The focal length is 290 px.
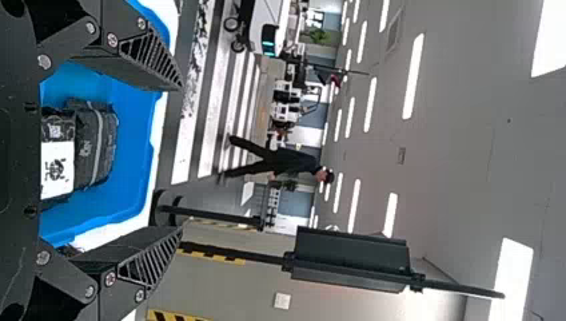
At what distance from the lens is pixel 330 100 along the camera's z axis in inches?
435.96

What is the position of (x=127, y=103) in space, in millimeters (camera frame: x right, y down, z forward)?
(-260, -93, 480)

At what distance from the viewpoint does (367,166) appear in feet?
20.26

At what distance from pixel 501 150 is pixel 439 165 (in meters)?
0.95

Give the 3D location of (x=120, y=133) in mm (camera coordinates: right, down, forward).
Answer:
(-272, -44, 480)

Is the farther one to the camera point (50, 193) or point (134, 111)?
point (134, 111)

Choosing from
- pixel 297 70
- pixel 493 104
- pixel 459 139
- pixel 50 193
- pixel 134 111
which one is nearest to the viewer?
pixel 50 193

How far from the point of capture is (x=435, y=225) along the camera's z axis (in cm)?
315.1

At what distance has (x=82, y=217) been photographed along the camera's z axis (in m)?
0.38

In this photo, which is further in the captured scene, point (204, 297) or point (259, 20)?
point (259, 20)

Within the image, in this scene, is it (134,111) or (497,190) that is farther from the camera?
(497,190)

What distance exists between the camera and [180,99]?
2584mm

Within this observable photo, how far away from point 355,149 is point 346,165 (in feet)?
2.82

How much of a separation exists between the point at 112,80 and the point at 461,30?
155.72 inches

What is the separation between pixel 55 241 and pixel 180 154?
2590mm

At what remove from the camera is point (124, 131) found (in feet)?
1.57

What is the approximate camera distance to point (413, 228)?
143.88 inches

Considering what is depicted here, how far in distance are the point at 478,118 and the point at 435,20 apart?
206.2 cm

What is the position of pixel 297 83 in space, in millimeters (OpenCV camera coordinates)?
(468, -2596, 9895)

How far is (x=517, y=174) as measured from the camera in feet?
7.00

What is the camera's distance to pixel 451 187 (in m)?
2.97

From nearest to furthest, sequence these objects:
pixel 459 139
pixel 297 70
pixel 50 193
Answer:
1. pixel 50 193
2. pixel 459 139
3. pixel 297 70

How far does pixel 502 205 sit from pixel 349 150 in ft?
19.45
